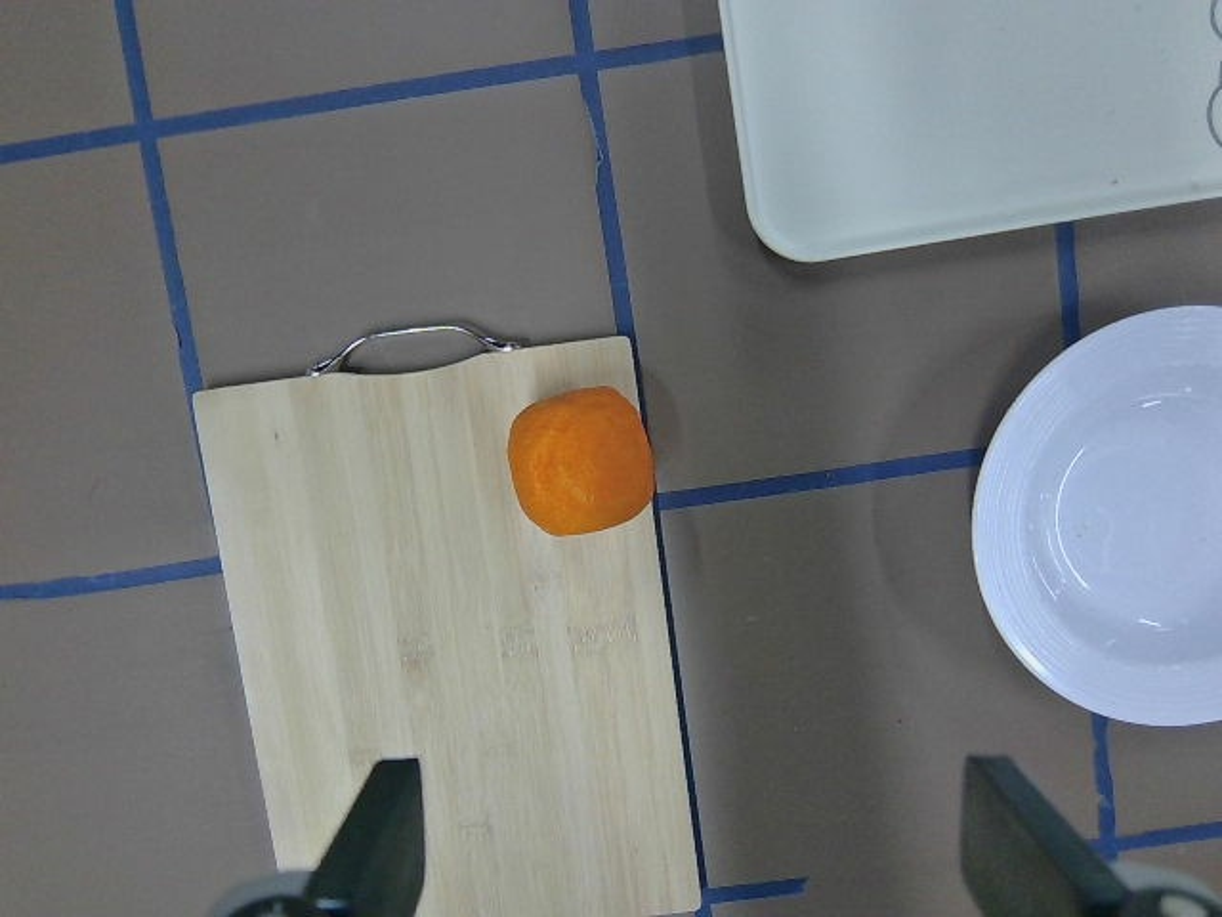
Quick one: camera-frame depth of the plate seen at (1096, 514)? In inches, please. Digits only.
19.1
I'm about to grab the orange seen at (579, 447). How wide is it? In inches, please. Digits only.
2.6
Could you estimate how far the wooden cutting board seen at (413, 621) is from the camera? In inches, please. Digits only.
19.4
